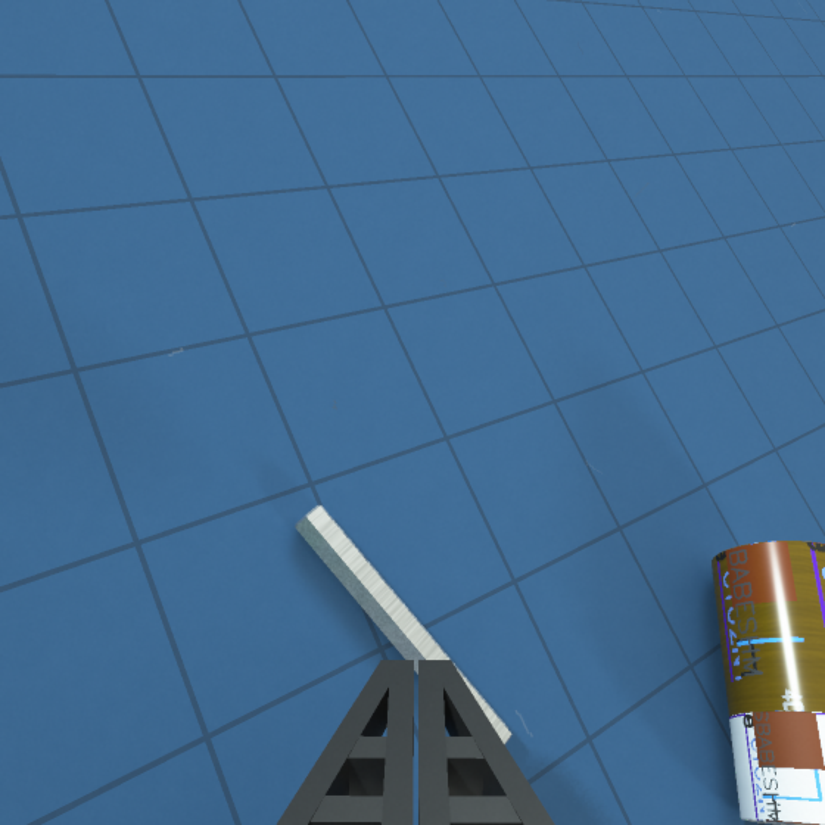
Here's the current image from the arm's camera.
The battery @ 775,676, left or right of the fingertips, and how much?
6.7 cm to the right
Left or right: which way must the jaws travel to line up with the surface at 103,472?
left
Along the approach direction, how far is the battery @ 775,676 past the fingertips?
~2.8 cm
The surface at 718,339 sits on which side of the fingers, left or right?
right
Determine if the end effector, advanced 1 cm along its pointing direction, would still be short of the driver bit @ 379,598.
yes
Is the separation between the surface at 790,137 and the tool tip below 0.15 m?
no
